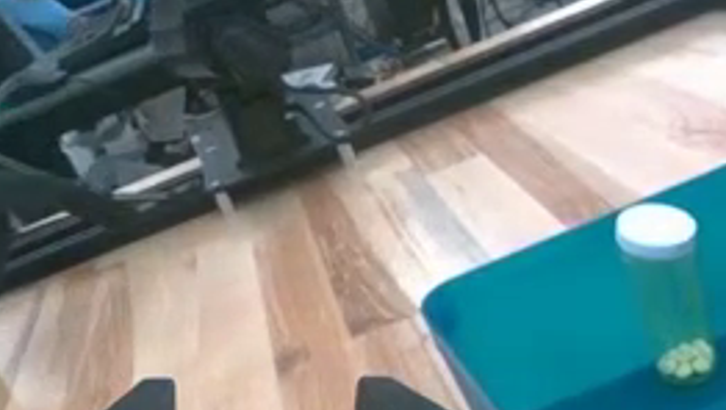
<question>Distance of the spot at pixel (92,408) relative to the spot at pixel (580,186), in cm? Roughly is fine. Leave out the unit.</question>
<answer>32</answer>
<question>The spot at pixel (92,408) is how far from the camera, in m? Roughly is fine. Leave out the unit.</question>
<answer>0.50</answer>
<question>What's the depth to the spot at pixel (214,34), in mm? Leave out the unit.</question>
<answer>706</answer>
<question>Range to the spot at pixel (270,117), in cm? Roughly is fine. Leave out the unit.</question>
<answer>74</answer>
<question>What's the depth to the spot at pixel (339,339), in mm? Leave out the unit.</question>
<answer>494</answer>
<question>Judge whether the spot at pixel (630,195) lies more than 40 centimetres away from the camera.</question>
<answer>yes</answer>
